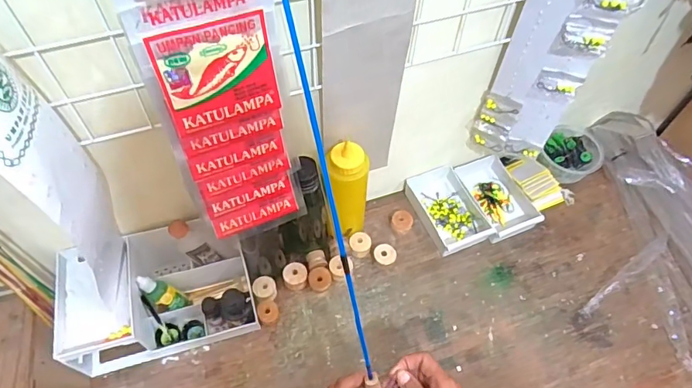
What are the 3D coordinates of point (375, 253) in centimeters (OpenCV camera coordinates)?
(4.4, 9.0, 70.6)

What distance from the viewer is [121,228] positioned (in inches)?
24.59

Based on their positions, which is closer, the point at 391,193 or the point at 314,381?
the point at 314,381

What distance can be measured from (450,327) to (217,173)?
39.4cm

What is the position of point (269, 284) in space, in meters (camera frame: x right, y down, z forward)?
(-0.110, 0.131, 0.683)

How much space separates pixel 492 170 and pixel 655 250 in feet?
0.882

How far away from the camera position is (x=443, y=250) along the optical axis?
0.723m

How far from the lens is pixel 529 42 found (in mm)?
561

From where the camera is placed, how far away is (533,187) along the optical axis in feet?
2.491

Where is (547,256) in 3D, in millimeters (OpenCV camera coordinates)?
(310, 96, 728)

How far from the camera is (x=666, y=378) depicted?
64.0 centimetres

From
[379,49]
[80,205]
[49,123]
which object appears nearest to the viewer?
[49,123]

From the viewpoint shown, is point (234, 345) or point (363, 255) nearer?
point (234, 345)

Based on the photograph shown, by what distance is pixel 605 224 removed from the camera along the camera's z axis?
30.15 inches

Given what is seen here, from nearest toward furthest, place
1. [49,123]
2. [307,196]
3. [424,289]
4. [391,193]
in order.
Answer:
[49,123], [307,196], [424,289], [391,193]

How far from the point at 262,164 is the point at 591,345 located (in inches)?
20.43

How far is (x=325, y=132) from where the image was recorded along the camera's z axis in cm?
59.5

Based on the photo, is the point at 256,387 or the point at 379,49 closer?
the point at 379,49

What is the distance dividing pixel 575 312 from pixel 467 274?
158 mm

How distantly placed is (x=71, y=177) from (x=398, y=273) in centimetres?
45.4

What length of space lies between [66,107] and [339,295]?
1.385 feet

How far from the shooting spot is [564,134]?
80.1 centimetres

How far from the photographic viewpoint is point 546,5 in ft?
1.693
